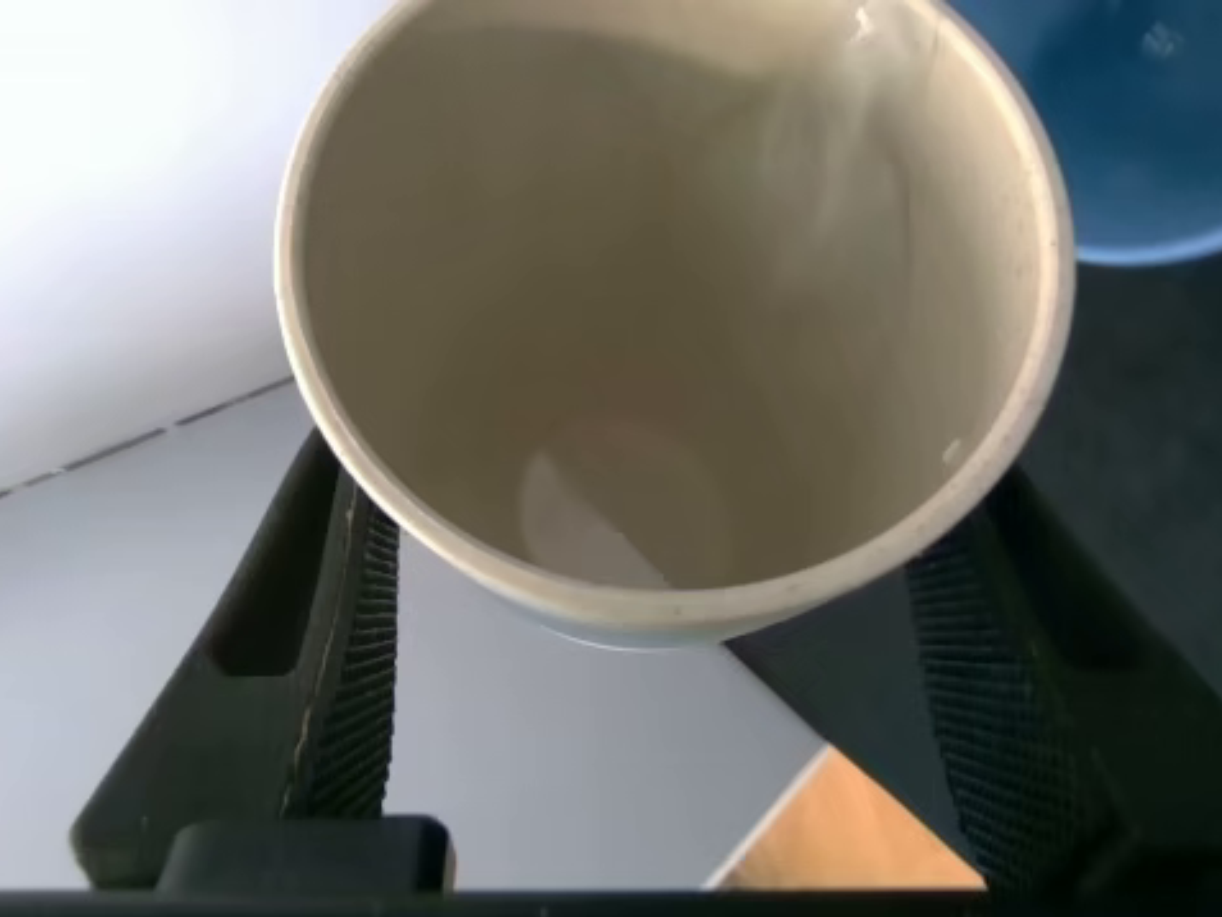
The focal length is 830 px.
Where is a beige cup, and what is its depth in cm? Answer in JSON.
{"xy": [595, 444], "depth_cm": 16.7}
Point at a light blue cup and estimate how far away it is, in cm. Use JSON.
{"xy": [1215, 103], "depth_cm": 19.9}
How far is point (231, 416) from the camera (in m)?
0.54
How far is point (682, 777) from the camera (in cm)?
42.5
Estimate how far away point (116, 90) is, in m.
0.37
